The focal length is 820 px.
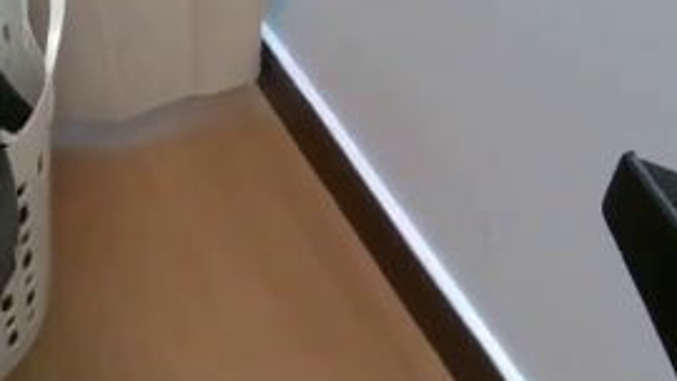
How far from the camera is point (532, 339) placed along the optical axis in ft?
2.490

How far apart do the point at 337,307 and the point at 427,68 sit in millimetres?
306

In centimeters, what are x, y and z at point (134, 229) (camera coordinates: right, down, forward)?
(-24.7, 4.7, 97.1)

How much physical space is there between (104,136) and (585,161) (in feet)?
2.149

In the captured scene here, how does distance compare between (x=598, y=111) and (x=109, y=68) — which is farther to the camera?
(x=109, y=68)

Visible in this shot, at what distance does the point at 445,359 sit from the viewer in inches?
35.39

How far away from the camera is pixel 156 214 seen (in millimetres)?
990

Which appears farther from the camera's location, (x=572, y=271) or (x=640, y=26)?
(x=572, y=271)

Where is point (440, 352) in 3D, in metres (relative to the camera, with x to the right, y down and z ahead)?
(0.111, 0.178, 0.905)

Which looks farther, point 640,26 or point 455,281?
point 455,281

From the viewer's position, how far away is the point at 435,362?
35.75 inches

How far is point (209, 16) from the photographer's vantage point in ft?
3.241

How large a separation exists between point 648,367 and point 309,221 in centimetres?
47.5

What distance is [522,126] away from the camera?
26.94 inches

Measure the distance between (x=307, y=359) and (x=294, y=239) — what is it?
0.163 m

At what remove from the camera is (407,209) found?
0.894 m

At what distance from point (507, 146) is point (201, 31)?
455mm

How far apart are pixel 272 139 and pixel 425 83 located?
1.139 ft

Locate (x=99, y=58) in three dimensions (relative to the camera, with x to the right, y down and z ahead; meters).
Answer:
(-0.283, -0.156, 0.953)

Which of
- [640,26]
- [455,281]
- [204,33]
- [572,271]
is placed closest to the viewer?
[640,26]

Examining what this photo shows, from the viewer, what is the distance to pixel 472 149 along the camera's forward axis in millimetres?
755

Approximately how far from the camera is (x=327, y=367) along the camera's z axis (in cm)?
88.8

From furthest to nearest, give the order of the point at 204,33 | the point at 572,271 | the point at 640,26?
the point at 204,33
the point at 572,271
the point at 640,26
